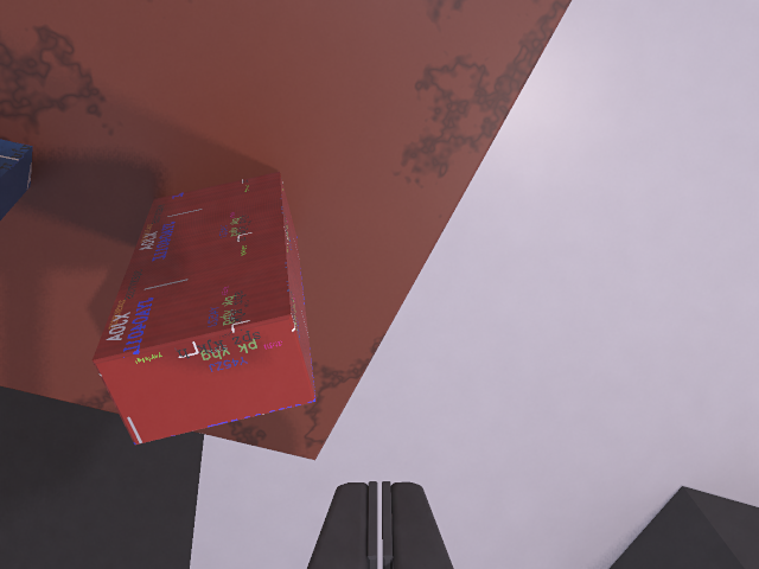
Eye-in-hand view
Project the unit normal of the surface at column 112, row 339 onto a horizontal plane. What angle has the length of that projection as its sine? 90 degrees
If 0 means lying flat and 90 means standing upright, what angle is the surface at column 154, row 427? 0 degrees
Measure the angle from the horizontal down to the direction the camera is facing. 59 degrees
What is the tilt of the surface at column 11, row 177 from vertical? 0 degrees
